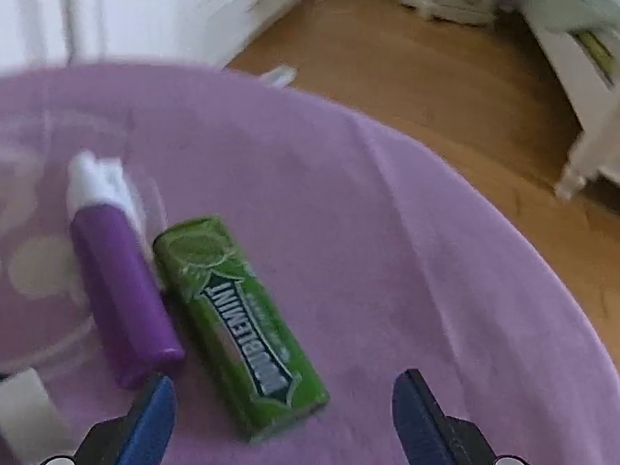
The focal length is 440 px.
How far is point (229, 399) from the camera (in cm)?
14.8
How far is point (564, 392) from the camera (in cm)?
16.3
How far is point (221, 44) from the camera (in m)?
1.154
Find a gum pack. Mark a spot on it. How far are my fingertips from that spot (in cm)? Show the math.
Where the fingertips would meet: pixel (282, 399), depth ≈ 12.9 cm
Gum pack: pixel (241, 332), depth ≈ 15.4 cm
Ahead = object depth − fingertip depth = 15.4 − 12.9 = 2.5 cm
Right of the fingertips ≈ -1.4 cm
Down from the fingertips ≈ -1.7 cm
Distance = √(ahead² + right² + down²) = √(2.5² + (-1.4)² + (-1.7)²) = 3.3 cm
